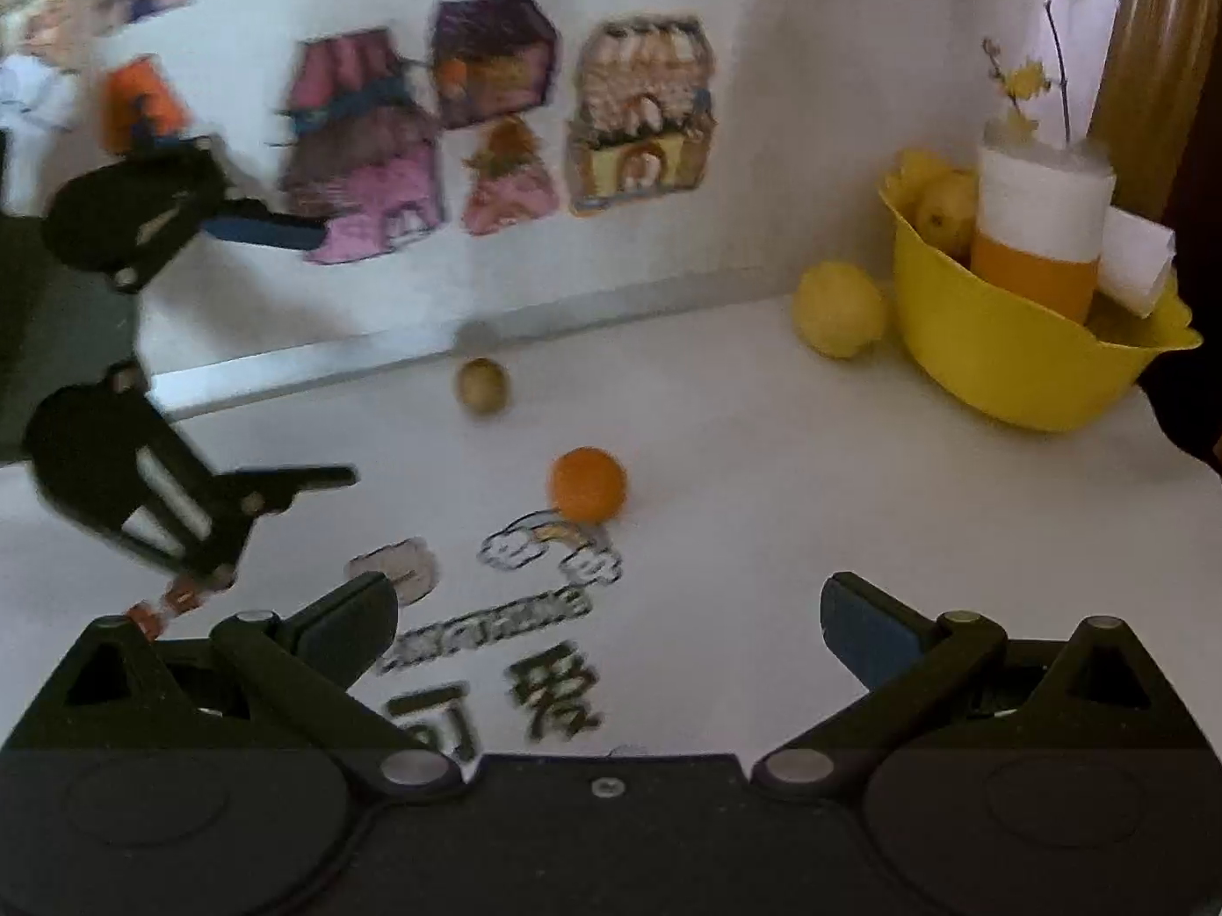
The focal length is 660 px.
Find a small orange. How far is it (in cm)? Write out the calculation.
Position in the image: (589, 479)
Opposite edges: (549, 485), (626, 485)
Span in the image = 626 − 549 = 77 px
True span ≈ 3.3 cm
Depth = focal length × true span ÷ span in the image = 660 × 3.3 ÷ 77 = 28.3 cm
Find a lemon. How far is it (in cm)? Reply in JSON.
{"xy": [837, 312], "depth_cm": 35.2}
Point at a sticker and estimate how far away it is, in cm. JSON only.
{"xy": [642, 129], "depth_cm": 31.1}
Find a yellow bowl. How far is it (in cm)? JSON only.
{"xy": [998, 351], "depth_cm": 29.4}
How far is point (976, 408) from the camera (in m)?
0.349
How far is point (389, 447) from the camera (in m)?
0.313
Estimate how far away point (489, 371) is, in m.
0.324
